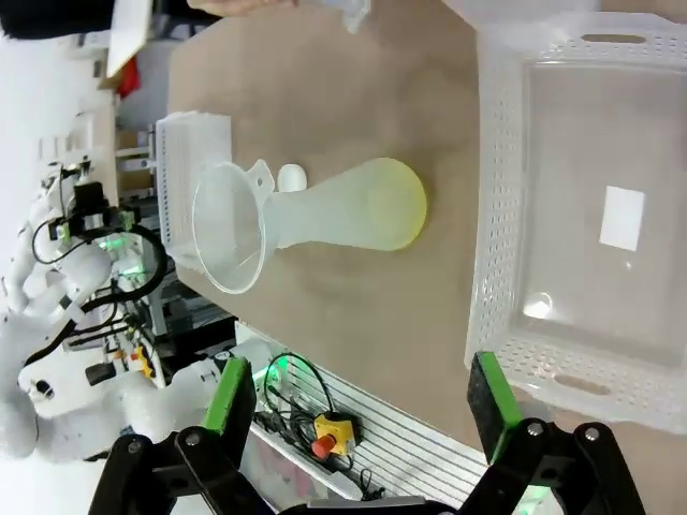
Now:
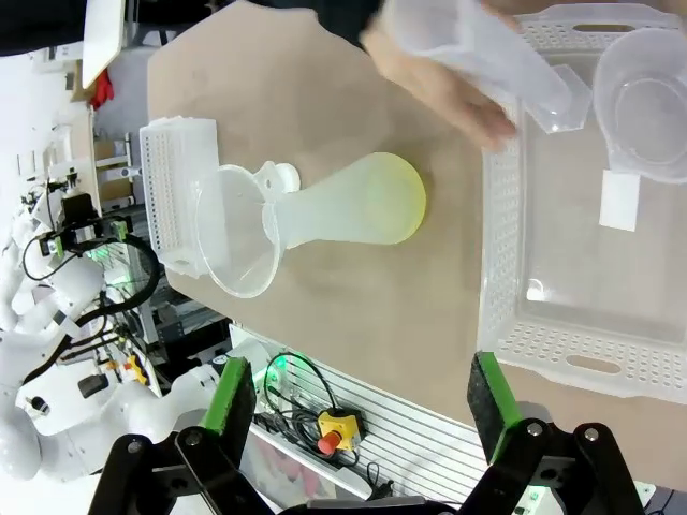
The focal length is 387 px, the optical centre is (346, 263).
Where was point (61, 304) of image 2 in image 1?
[69, 289]
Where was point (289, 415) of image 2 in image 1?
[287, 416]
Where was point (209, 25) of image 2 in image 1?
[231, 23]
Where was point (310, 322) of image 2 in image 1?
[310, 323]
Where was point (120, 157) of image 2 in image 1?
[143, 147]
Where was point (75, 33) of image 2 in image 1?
[103, 21]
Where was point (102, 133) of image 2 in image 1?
[125, 123]
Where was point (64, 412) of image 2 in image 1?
[68, 397]
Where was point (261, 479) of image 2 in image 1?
[257, 478]
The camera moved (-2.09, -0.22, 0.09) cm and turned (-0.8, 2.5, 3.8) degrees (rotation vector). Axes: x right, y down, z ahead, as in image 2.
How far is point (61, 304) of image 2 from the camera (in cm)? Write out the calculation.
Match in image 1: (69, 289)
Lens distortion: too large to triangulate
Depth by eye ≈ 61.1 cm
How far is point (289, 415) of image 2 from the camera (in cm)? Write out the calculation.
Match in image 1: (287, 416)
Lens distortion: too large to triangulate
Depth by eye ≈ 93.7 cm
